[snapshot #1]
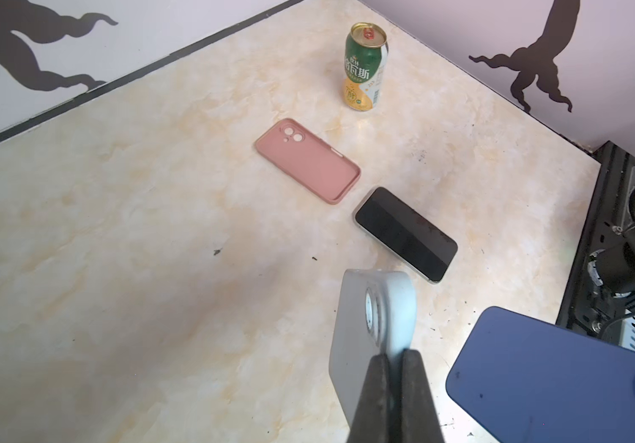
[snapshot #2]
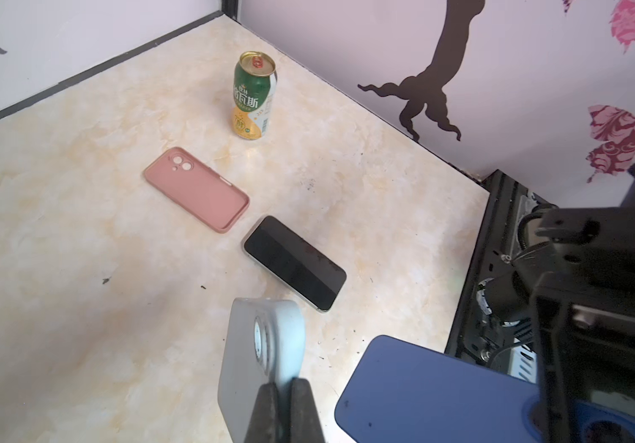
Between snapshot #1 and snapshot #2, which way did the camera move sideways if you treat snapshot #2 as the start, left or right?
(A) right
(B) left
(B) left
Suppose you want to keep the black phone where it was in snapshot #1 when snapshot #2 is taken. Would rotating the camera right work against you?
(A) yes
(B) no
(A) yes
